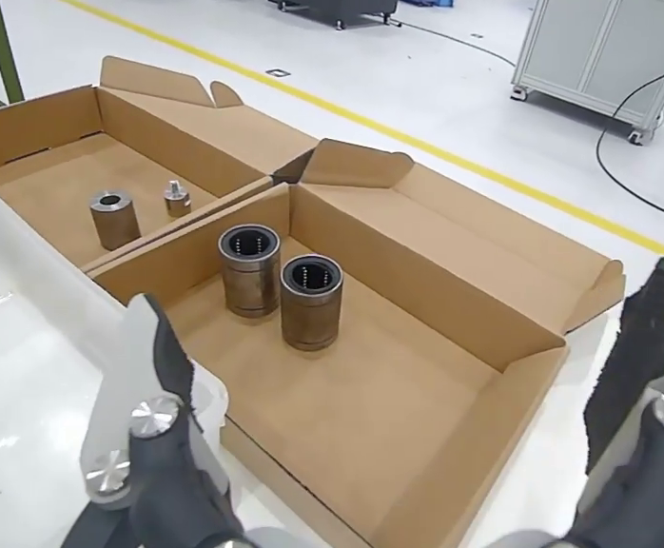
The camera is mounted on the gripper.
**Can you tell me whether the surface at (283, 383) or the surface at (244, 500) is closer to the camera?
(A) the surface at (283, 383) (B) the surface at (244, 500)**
(B) the surface at (244, 500)

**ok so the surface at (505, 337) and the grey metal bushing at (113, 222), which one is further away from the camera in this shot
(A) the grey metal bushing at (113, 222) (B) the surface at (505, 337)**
(A) the grey metal bushing at (113, 222)

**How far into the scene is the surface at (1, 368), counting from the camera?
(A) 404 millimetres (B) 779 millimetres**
(A) 404 millimetres

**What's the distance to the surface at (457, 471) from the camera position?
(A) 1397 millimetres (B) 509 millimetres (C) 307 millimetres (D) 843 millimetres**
(C) 307 millimetres

